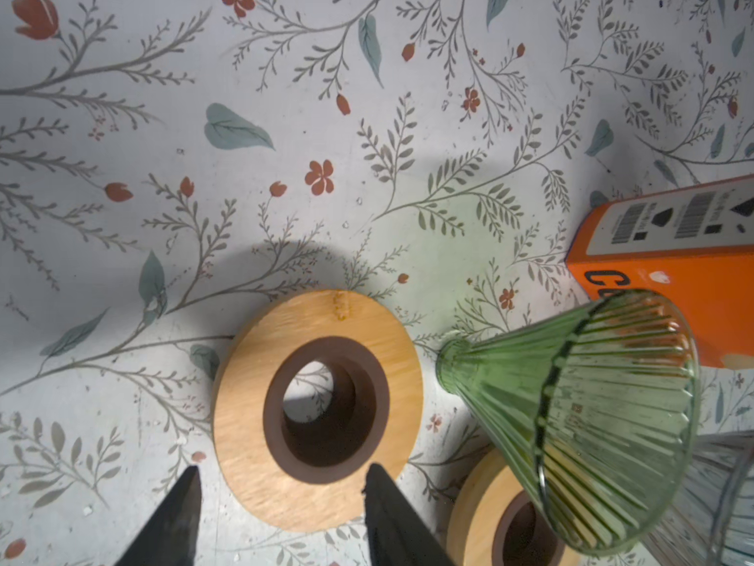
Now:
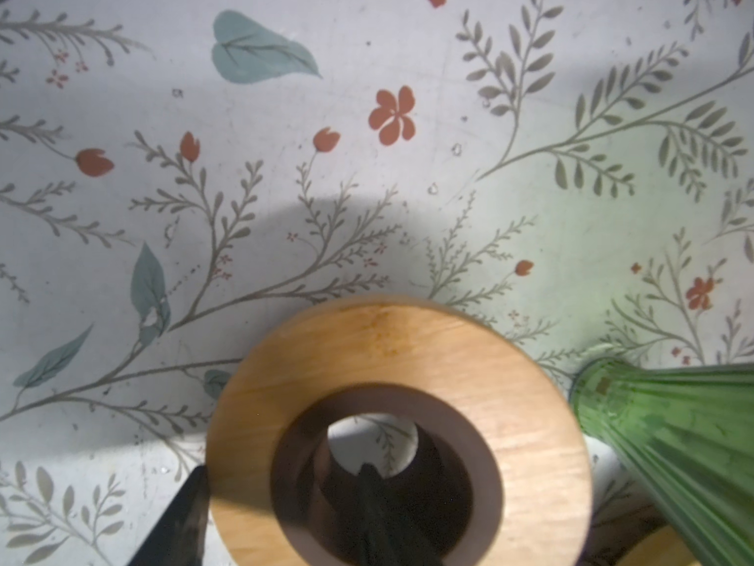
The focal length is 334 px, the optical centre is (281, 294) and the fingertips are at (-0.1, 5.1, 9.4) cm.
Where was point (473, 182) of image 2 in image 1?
[370, 222]
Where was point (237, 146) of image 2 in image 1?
[219, 188]
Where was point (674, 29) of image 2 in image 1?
[478, 141]
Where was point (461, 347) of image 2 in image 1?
[376, 316]
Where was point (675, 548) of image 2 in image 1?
[496, 460]
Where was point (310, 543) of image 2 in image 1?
[286, 454]
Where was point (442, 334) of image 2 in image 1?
[367, 308]
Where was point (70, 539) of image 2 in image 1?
[75, 483]
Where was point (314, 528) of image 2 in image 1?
[288, 444]
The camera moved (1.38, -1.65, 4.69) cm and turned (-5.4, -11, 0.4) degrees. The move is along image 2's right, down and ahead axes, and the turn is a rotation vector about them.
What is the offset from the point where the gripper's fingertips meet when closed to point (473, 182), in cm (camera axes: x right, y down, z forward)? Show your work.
In image 1: (370, 222)
Lens distortion: small
Corrected for the turn = (370, 222) rotated by (5.4, 11, -0.4) degrees = (446, 180)
Shift in x = 446 - 473 = -27 px
Pixels from centre = 446 - 281 = 165 px
Depth = (focal length * move right - pixels from centre * move ahead) / shift = (334 * 1.38 - 165 * 4.69) / (-27) = (460.92 - 773.85) / (-27) = -312.93 / (-27) = 11.6 cm
Right of the camera ≈ 6.7 cm
Down from the camera ≈ -3.7 cm
From the fingertips = (right, down, depth) - fingertips = (6.7, -3.7, 11.6) - (-0.1, 5.1, 9.4) = (6.8, -8.8, 2.2) cm
Would closing now pinch that exact spot? no
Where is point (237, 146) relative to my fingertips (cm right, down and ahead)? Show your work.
In image 1: (219, 188)
Lens distortion: small
Corrected for the turn = (219, 188) rotated by (5.4, 11, -0.4) degrees = (282, 155)
Shift in x = 282 - 237 = 45 px
Pixels from centre = 282 - 281 = 1 px
Depth = (focal length * move right - pixels from centre * move ahead) / shift = (334 * 1.38 - 1 * 4.69) / 45 = (460.92 - 4.69) / 45 = 456.23 / 45 = 10.1 cm
Right of the camera ≈ -1.3 cm
Down from the camera ≈ -4.2 cm
From the fingertips = (right, down, depth) - fingertips = (-1.3, -4.2, 10.1) - (-0.1, 5.1, 9.4) = (-1.2, -9.3, 0.7) cm
Would closing now pinch that exact spot? no
